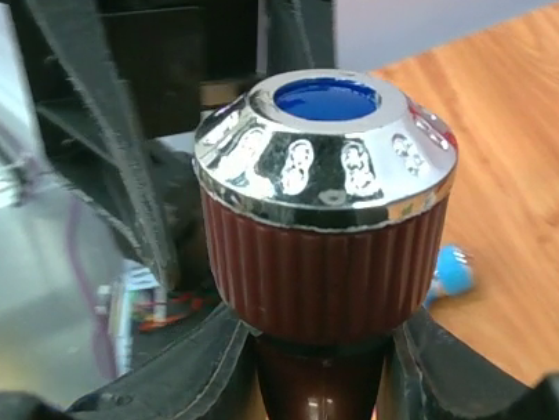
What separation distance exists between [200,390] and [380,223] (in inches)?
1.27

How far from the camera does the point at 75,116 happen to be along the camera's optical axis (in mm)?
195

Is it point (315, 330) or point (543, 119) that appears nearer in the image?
point (315, 330)

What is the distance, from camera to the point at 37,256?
70.9cm

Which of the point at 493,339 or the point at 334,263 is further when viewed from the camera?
the point at 493,339

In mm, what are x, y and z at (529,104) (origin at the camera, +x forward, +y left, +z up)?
(589, -256, 108)

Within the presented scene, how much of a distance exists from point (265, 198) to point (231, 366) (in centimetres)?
3.0

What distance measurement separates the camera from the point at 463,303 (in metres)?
0.46

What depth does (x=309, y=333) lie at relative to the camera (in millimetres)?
85

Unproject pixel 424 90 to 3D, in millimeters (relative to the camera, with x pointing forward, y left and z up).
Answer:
(668, -166, 136)

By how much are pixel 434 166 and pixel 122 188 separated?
0.14 meters

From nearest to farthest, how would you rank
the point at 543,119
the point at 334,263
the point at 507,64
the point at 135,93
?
1. the point at 334,263
2. the point at 135,93
3. the point at 543,119
4. the point at 507,64

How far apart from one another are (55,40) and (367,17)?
0.64 metres

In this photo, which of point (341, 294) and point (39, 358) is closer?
point (341, 294)

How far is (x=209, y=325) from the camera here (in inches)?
4.25

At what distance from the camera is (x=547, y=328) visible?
16.47 inches

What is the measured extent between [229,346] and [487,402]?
43mm

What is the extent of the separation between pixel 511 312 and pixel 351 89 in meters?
0.40

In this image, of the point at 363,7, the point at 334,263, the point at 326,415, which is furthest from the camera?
the point at 363,7

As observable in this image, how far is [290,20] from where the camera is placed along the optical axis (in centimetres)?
19.3

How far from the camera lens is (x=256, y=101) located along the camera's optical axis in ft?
0.28

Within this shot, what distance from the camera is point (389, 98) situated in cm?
8.3

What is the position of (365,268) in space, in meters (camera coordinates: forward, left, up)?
(0.077, -0.011, -0.008)
